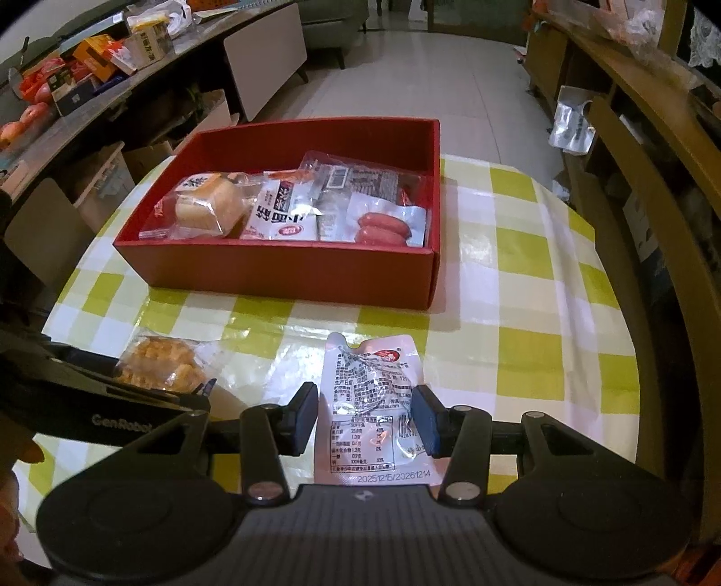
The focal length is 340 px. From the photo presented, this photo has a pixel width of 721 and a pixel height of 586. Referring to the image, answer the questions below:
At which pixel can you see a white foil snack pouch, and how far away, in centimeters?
[372,406], 14.1 centimeters

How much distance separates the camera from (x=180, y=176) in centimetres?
31.7

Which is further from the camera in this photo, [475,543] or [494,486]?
[494,486]

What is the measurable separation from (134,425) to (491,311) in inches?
9.77

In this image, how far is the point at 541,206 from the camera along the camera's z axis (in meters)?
0.320

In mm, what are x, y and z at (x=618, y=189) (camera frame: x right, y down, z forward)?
(522, -256, 505)

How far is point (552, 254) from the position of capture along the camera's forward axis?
0.282 m

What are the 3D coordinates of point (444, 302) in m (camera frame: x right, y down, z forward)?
(0.064, -0.010, 0.262)

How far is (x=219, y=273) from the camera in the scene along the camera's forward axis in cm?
25.8

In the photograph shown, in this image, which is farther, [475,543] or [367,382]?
[367,382]

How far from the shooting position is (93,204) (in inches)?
15.87

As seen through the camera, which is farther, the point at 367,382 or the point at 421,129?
the point at 421,129

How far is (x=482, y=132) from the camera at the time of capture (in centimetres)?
86.8

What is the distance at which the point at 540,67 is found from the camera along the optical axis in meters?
0.809

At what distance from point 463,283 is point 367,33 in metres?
2.273

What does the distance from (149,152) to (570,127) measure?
0.957 m

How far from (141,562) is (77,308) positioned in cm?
41.8

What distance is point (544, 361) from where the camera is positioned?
22.9cm
